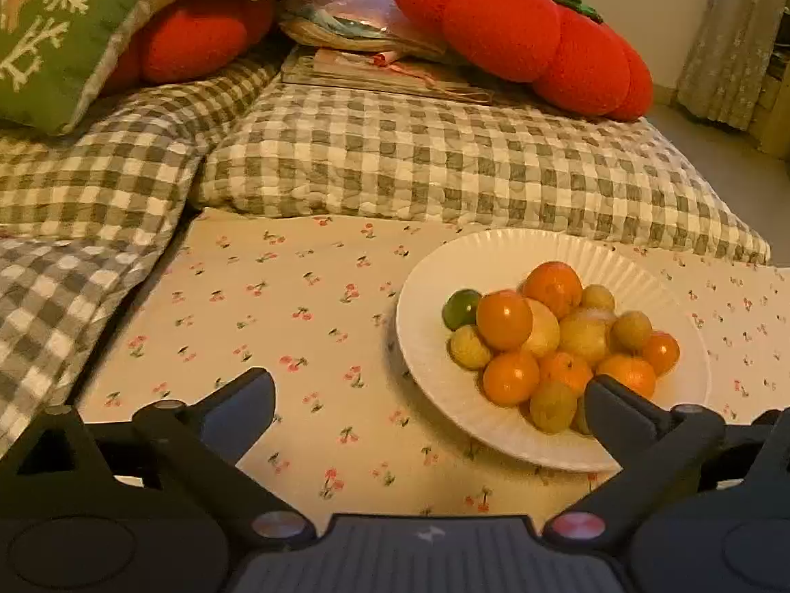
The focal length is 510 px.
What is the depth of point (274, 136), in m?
0.433
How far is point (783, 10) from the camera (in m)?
1.698
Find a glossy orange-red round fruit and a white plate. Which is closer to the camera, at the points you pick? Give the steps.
Glossy orange-red round fruit: pixel (504, 315), depth ≈ 28.5 cm
White plate: pixel (492, 259), depth ≈ 37.7 cm
Depths: 28.5 < 37.7
Closer to the camera: glossy orange-red round fruit
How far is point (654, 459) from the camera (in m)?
0.076
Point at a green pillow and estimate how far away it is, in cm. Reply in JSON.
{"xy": [37, 46], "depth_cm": 33.1}
